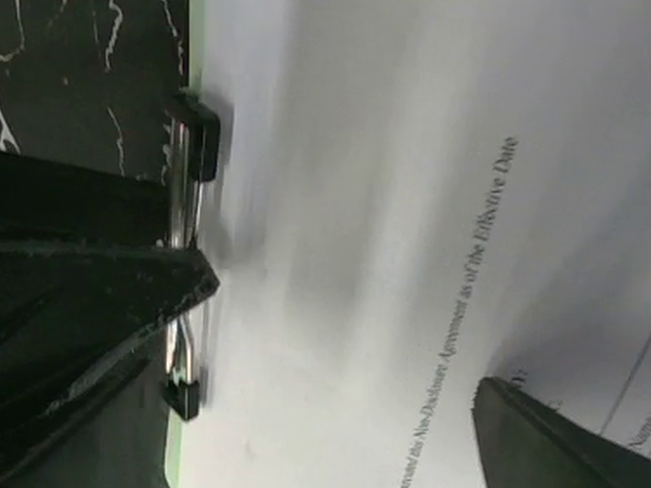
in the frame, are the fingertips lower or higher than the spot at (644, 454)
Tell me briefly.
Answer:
In the frame, the fingertips appear higher than the spot at (644, 454).
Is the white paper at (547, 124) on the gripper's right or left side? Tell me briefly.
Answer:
Should be right.
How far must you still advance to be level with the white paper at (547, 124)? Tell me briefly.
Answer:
Close to 2.3 centimetres.
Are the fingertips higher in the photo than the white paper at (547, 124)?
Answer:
No.
